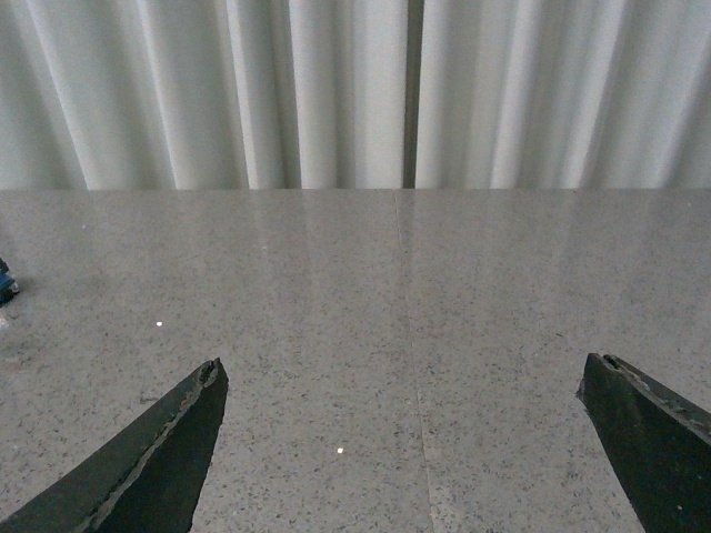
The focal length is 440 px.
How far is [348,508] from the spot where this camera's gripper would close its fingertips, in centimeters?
17.4

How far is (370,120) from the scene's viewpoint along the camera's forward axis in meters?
0.65

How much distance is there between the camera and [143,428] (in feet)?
0.24

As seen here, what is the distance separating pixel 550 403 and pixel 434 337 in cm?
10.0

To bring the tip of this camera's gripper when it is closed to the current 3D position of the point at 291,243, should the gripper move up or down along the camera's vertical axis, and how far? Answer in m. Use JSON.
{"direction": "up", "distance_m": 0.055}

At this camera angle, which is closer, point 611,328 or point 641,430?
point 641,430

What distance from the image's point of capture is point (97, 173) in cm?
69.8

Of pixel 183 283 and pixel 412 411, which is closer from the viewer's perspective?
pixel 412 411

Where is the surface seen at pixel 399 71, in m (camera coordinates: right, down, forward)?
(0.059, -0.274, 0.602)

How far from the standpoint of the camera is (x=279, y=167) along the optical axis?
0.70 meters

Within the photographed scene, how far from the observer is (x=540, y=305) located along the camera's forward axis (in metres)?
0.40

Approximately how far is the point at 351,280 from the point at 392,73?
328 mm

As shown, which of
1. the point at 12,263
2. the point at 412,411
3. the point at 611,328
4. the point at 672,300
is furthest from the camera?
the point at 12,263

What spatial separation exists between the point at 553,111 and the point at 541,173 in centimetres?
9.4

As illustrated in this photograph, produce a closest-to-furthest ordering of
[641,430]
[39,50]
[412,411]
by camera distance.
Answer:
[641,430] → [412,411] → [39,50]

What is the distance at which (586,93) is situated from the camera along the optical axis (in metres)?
0.61

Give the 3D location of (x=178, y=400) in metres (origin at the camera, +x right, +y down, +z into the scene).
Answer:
(-0.033, 0.024, 0.081)

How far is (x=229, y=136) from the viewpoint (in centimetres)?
70.1

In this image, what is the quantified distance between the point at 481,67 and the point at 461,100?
0.163 feet

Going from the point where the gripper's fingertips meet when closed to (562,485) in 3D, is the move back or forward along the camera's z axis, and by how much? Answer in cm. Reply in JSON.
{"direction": "forward", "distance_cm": 14.7}

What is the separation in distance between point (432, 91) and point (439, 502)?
53.3 centimetres

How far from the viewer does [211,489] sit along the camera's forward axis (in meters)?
0.25

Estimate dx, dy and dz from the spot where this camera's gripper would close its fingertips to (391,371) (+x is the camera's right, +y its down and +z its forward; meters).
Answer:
(0.019, 0.052, 0.228)

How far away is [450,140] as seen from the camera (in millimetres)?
660

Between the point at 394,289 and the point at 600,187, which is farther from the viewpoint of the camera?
the point at 600,187

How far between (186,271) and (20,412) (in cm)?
19.8

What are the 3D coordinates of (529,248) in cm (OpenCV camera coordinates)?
(19.7, -2.7, 50.1)
